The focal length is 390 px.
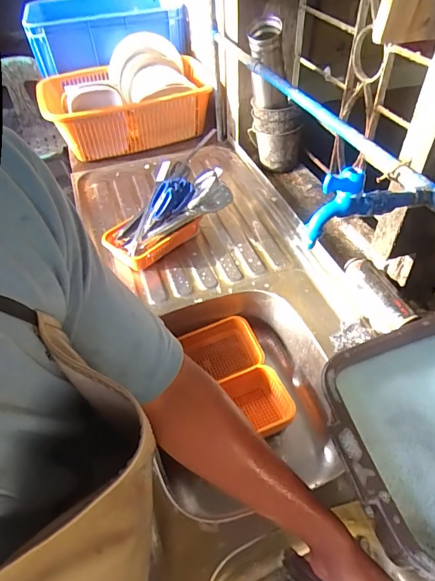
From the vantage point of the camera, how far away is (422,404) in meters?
0.450

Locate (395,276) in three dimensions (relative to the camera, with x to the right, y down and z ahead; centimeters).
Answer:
(33.5, -2.6, 72.9)

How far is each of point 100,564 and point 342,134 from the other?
62.7cm

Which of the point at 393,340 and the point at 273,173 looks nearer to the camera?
the point at 393,340

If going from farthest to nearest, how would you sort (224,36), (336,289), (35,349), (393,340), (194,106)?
(194,106)
(224,36)
(336,289)
(393,340)
(35,349)

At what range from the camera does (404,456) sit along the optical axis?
1.354ft

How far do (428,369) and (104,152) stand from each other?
3.332 feet

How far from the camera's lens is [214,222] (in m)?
0.944

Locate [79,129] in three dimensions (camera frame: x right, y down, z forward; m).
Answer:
(-0.366, -0.429, 1.030)

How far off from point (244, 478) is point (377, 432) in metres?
0.156

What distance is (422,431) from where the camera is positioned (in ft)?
1.406

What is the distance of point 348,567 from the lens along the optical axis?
40.9 cm

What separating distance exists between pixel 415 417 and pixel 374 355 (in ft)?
0.272

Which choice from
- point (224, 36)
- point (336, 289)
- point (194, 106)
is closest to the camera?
point (336, 289)

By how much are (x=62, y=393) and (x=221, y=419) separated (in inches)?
8.09

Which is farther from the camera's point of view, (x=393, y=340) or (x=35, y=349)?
(x=393, y=340)

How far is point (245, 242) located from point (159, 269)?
0.671 ft

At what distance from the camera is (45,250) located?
0.883ft

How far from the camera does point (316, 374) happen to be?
749 mm

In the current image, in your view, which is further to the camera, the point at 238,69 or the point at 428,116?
the point at 238,69

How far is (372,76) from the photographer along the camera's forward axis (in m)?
0.738

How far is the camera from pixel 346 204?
452 millimetres

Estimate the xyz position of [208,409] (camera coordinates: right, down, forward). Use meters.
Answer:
(-0.009, 0.132, 0.430)
